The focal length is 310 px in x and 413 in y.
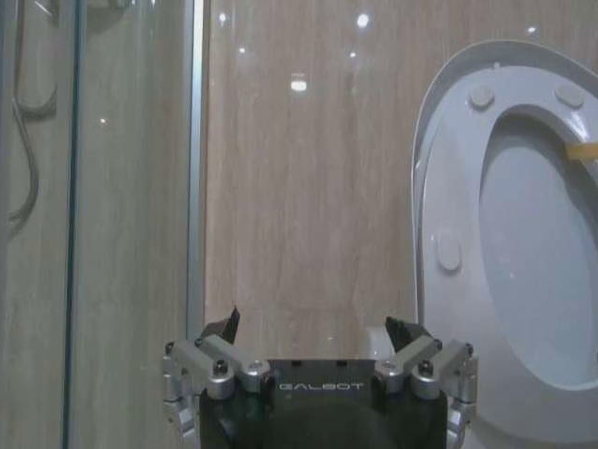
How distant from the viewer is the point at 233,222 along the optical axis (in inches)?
27.45

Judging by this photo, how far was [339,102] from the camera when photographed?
27.99 inches

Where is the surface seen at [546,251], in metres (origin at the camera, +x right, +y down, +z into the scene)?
(0.380, 0.031, 0.462)

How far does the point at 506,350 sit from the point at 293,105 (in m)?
0.543

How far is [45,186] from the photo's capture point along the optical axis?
73.6 cm

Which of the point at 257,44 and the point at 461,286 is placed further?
the point at 257,44

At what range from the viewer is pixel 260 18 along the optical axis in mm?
738

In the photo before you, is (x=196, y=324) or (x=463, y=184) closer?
(x=463, y=184)

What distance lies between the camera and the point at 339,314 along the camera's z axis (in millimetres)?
663

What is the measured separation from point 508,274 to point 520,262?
0.024m

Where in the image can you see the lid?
[524, 235]

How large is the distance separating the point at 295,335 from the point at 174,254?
0.977ft

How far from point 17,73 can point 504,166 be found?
1076mm

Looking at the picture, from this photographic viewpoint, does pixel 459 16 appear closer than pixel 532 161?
No

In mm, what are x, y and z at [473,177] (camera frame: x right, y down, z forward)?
(252, -50, 438)

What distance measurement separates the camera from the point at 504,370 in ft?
1.237

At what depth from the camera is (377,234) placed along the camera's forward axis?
0.676 meters

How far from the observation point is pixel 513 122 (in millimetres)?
492
